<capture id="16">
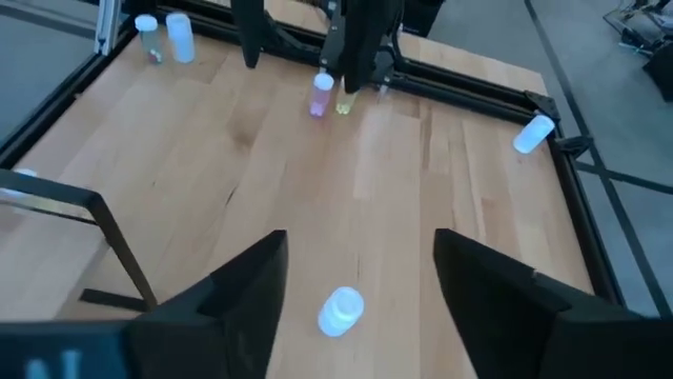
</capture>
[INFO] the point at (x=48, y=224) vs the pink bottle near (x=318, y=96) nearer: point at (x=48, y=224)
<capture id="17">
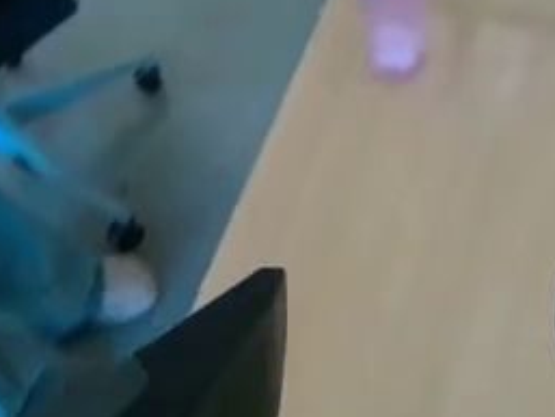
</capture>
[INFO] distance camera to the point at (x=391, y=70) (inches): 11.1
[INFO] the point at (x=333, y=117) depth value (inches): 11.1
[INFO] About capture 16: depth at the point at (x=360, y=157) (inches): 19.2
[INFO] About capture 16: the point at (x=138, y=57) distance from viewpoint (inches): 20.0
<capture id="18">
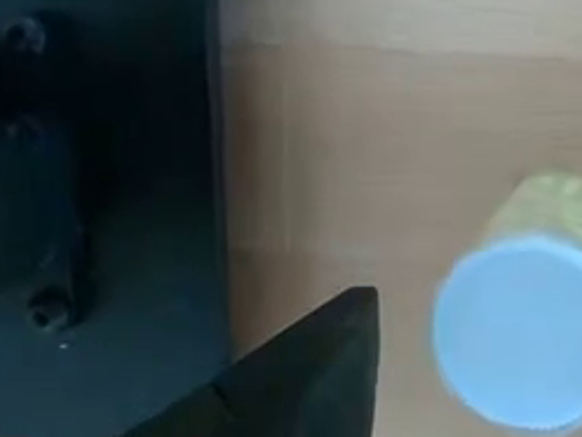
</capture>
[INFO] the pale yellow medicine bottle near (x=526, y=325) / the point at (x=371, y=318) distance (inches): 0.8
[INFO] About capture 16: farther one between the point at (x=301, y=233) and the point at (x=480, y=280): point at (x=301, y=233)
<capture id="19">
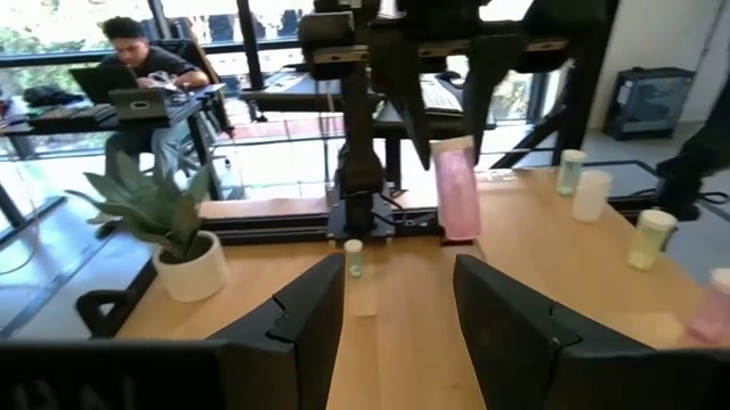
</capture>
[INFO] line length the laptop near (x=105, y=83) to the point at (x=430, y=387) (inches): 87.3
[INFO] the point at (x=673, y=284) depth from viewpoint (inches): 14.4
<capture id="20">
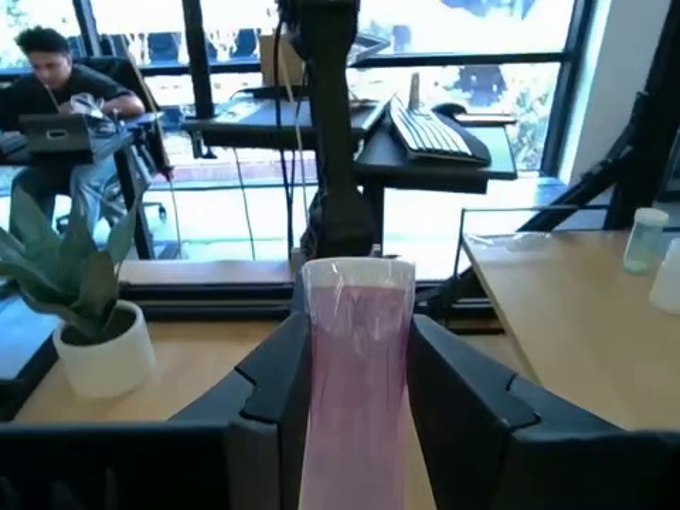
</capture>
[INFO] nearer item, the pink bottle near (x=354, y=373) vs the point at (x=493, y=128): pink bottle near (x=354, y=373)
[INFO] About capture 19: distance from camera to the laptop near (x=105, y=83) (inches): 74.5
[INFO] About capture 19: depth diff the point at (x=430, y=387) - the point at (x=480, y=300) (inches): 14.1
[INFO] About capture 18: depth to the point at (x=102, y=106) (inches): 6.4
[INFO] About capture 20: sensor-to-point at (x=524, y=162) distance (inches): 140.9
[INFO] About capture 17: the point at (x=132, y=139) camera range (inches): 60.5
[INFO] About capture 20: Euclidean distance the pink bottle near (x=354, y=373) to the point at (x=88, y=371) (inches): 19.8
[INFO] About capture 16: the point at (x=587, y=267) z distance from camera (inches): 18.0
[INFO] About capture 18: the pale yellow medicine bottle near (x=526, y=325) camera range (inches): 3.8
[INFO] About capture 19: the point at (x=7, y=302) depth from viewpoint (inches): 74.7
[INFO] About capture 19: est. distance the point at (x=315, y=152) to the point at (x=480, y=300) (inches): 122.0
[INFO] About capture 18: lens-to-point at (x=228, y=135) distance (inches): 7.2
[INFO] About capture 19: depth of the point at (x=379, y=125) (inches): 43.4
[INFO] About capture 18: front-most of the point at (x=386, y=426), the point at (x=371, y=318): point at (x=371, y=318)
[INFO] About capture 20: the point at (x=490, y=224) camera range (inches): 22.7
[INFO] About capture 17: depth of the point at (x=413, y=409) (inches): 8.6
